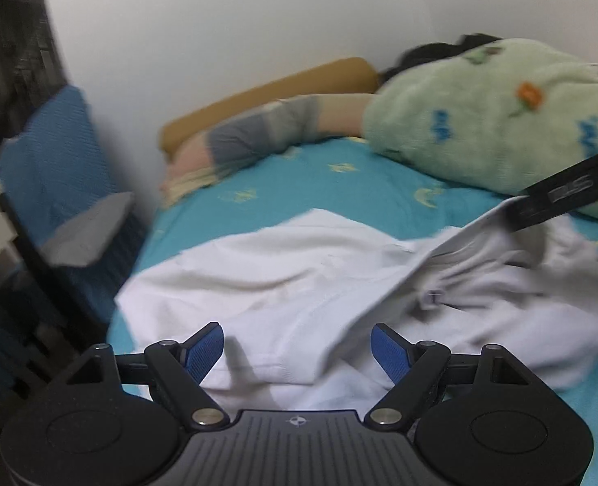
(1) Need depth of the point at (352,166) from the camera. Measure in centimetres. Just the number.
Solution: 56
(2) Distance, the point at (540,154) to the point at (242,356) in centimetres? Just the number.
Solution: 40
(3) Distance of the point at (57,141) from the lens in centimetres? Just the number.
Solution: 83
(4) What distance is the point at (540,154) from the camera at in centimetres? Just the number.
Solution: 28
(5) Guess how far the point at (47,192) is from the lens. Measure in centimetres. Just the number.
Solution: 93
(6) Report the depth value at the point at (140,137). Measure in centimetres. Just the number.
Solution: 106
(7) How far does the point at (242,356) lie from the point of view of this shot in centimetres? Just the number.
Solution: 15
